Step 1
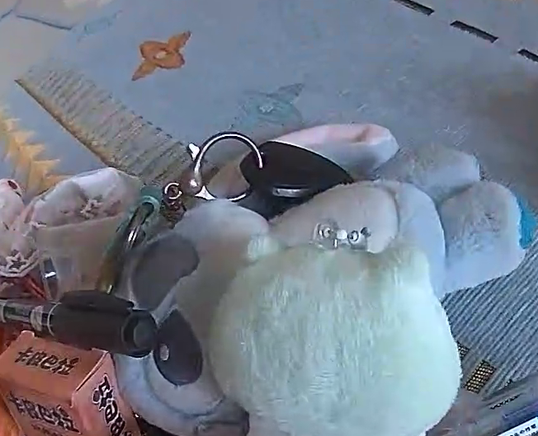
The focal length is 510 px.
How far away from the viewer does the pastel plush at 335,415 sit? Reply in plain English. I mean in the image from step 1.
It's about 0.092 metres away.
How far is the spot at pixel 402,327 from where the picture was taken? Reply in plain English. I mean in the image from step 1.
It's 0.087 metres away.
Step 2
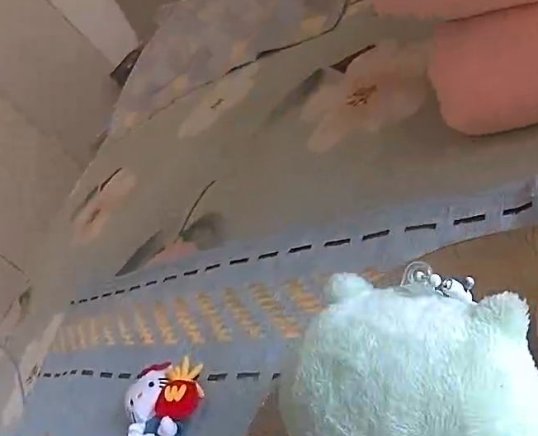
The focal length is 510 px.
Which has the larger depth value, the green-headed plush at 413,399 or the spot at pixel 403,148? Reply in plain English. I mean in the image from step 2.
It's the spot at pixel 403,148.
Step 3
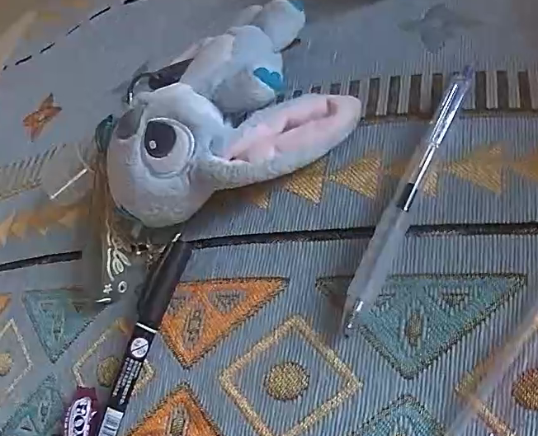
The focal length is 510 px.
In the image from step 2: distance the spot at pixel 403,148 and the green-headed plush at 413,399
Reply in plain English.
I'd say 0.411 metres.
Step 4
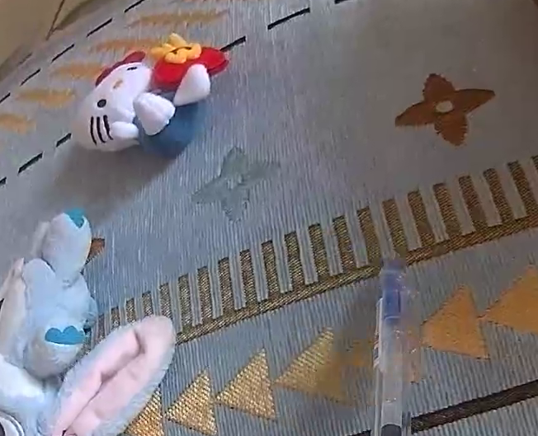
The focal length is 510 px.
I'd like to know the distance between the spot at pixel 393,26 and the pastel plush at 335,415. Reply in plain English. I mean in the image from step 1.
Best guess: 0.220 metres.
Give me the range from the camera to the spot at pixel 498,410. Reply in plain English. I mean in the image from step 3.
Looks like 0.161 metres.
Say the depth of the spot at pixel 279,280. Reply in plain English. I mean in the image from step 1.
0.098 metres, roughly.
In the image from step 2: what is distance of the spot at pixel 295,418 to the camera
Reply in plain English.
It's about 0.089 metres away.
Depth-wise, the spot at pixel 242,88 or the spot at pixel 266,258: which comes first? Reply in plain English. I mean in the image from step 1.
Looks like the spot at pixel 266,258.
